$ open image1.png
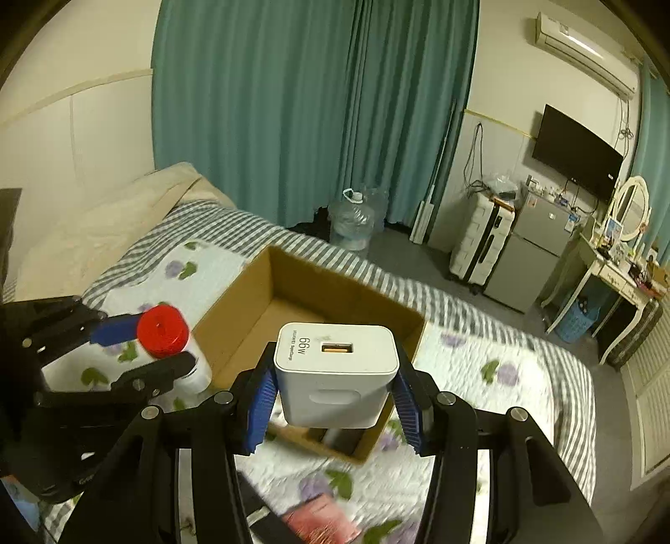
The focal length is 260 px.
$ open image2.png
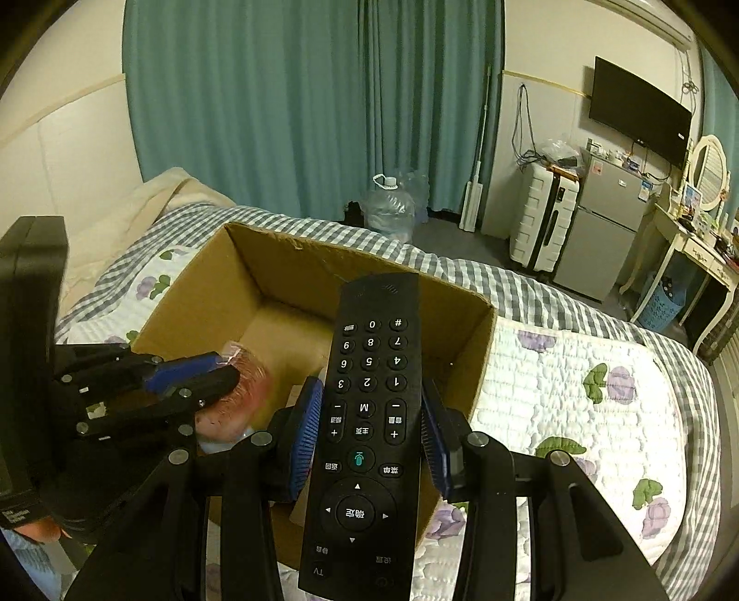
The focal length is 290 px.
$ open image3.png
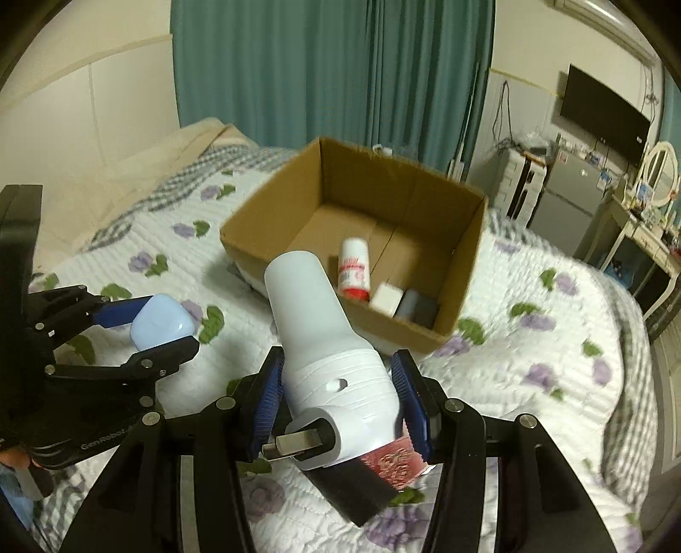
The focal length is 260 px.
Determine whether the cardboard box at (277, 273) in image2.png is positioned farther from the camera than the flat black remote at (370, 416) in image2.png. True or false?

true

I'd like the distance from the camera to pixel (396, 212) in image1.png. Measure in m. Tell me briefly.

2.11 meters or so.

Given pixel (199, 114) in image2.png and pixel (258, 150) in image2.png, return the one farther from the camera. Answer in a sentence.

I think pixel (258, 150) in image2.png.

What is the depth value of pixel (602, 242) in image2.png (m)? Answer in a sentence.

I'd say 1.12 meters.

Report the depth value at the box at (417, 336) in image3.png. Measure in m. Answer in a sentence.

The box at (417, 336) in image3.png sits about 0.19 meters away.

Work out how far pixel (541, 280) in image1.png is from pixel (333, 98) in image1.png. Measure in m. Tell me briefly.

Approximately 1.97 meters.

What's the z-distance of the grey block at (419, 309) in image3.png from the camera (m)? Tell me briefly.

0.26 meters, roughly.

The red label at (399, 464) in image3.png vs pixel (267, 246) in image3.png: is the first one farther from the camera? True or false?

false

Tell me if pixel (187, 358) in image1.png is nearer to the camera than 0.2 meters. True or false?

true

